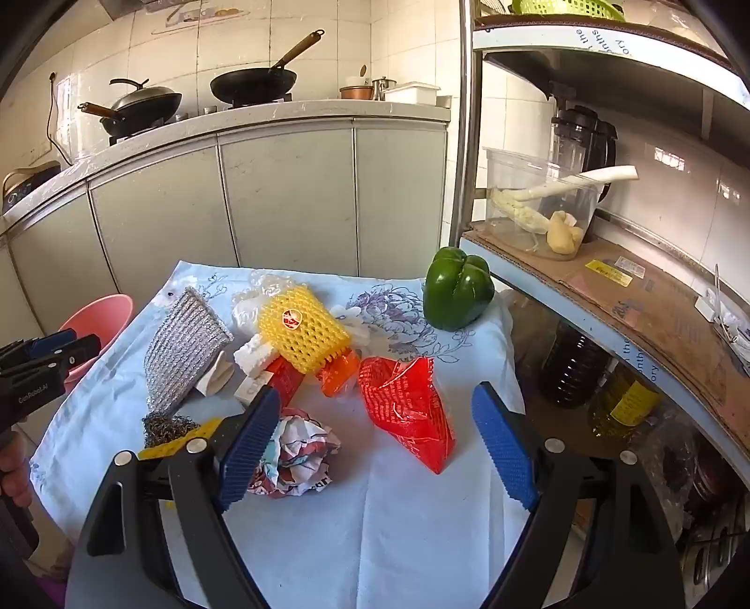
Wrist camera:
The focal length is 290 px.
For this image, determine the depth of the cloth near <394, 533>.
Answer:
about 15.1 centimeters
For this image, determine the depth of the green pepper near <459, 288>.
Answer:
about 28.2 centimeters
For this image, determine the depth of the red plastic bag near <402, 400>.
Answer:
about 18.8 centimeters
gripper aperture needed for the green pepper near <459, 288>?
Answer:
about 7.2 centimeters
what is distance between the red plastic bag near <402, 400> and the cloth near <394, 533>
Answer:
about 9.7 centimeters
